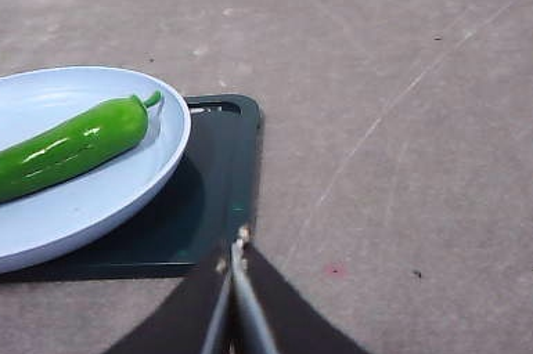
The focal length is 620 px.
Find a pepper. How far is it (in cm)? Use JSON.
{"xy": [112, 126], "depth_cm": 36.2}
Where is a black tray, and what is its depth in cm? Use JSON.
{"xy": [201, 208], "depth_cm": 33.5}
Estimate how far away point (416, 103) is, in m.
0.403
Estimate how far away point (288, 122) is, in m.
0.402
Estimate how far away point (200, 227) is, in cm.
32.2
